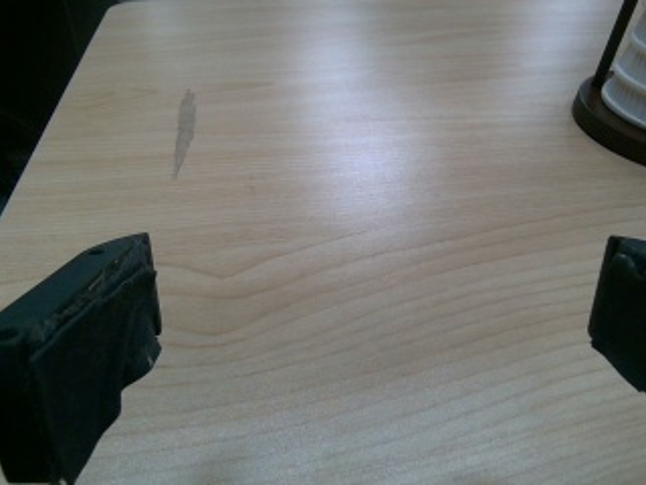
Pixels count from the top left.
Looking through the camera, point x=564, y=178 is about 8 inches away.
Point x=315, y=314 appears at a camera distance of 6 inches.
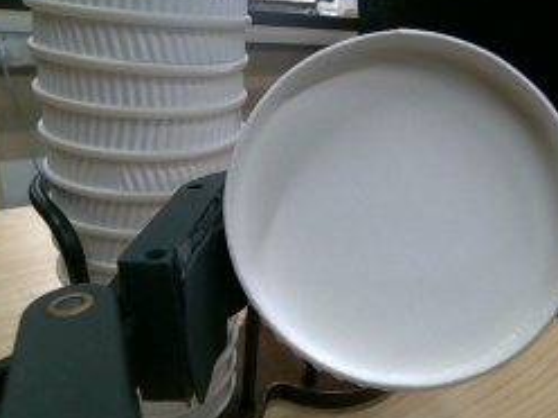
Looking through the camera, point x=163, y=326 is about 3 inches away.
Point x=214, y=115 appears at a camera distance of 7 inches.
